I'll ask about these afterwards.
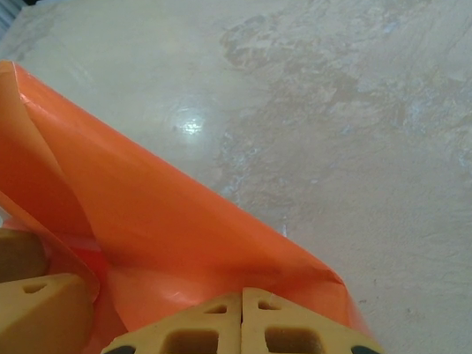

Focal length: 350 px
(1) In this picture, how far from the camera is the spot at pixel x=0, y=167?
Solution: Roughly 101 mm.
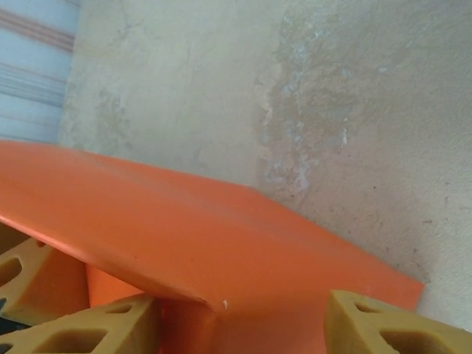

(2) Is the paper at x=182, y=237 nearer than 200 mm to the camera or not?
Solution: Yes.
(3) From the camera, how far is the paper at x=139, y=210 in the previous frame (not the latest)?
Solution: About 85 mm from the camera.
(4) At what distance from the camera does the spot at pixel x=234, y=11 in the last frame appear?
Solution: The depth is 318 mm.
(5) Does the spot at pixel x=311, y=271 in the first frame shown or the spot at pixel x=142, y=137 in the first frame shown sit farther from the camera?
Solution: The farther one is the spot at pixel x=142, y=137 in the first frame shown.
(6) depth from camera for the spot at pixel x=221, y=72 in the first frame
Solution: 372 mm, roughly.
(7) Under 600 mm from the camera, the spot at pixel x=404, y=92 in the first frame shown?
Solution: Yes.
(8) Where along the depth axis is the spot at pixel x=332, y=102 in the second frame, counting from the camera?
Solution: 235 mm from the camera.
